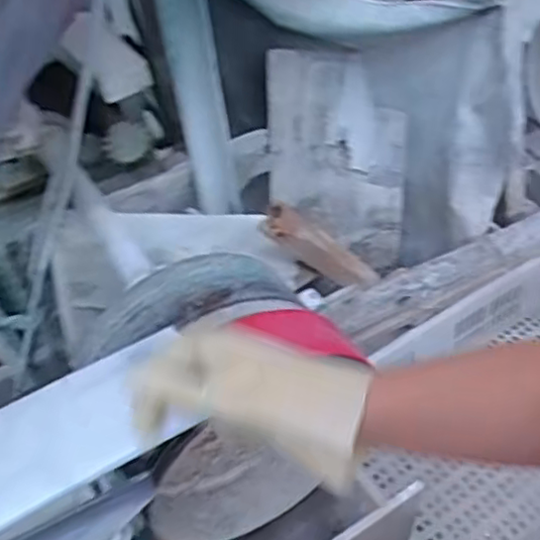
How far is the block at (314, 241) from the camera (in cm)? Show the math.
Endpoints: (268, 207), (373, 285)
Real size: about 22.3 cm
Size in the image = sqrt((373 - 268)^2 + (285 - 207)^2) = 131 px
Focal length: about 660 px
Depth = focal length * real size / size in the image = 660 * 22.3 / 131 = 112.4 cm
